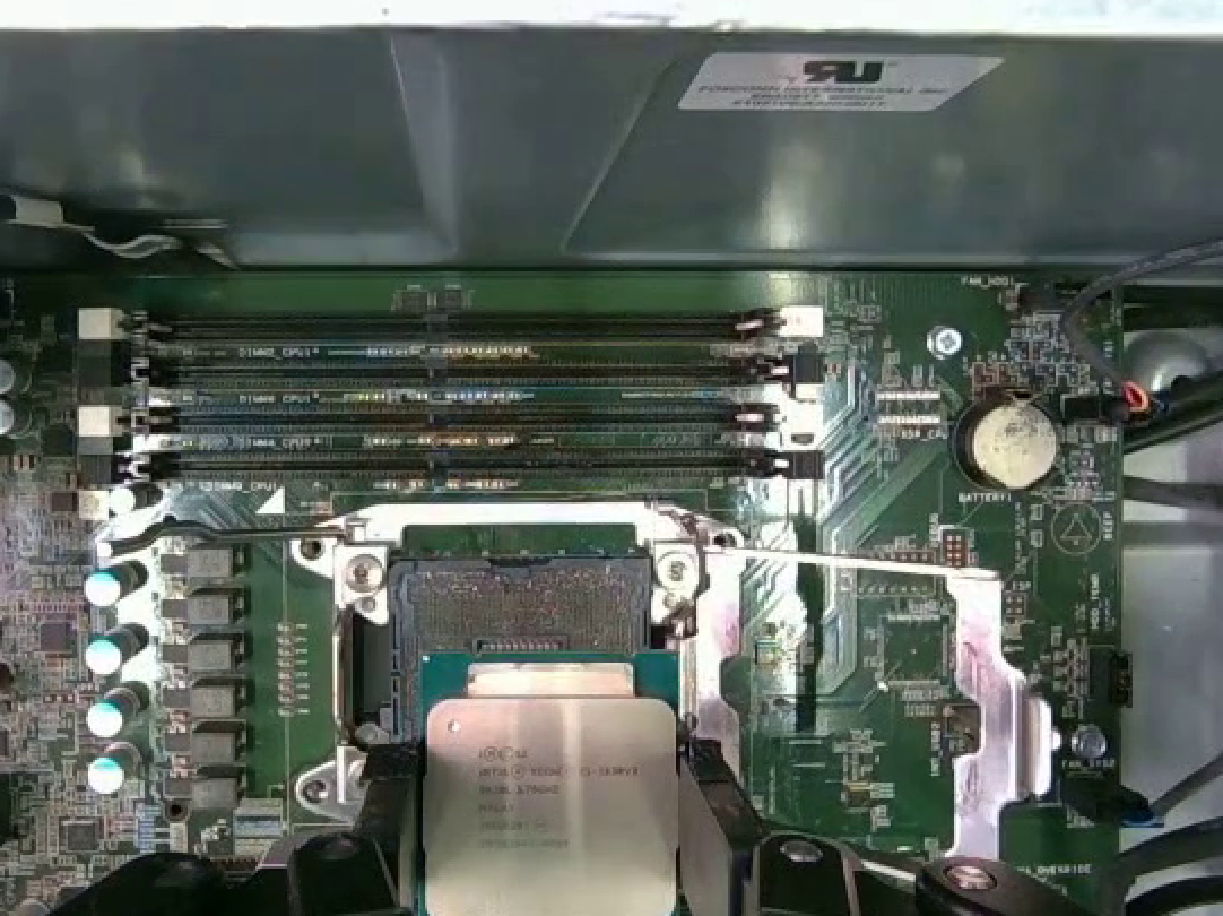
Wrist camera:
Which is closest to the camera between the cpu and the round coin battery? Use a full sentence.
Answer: In the comparison between the cpu and the round coin battery, the closer to the camera is the cpu.
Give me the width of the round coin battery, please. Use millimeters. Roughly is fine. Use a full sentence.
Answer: The round coin battery measures 24 mm across.
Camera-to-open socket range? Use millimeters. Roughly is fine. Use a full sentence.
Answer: The depth at the open socket is 202 mm.
